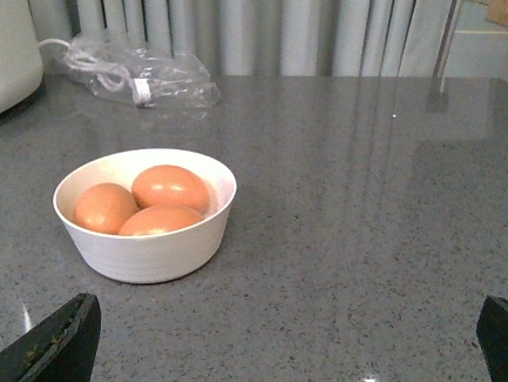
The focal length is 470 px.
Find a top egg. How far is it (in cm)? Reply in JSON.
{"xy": [161, 183], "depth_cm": 32.9}
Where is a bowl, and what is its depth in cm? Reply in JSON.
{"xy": [168, 256], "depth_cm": 27.4}
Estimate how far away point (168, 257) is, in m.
0.28
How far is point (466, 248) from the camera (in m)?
0.33
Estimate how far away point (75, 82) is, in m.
0.66
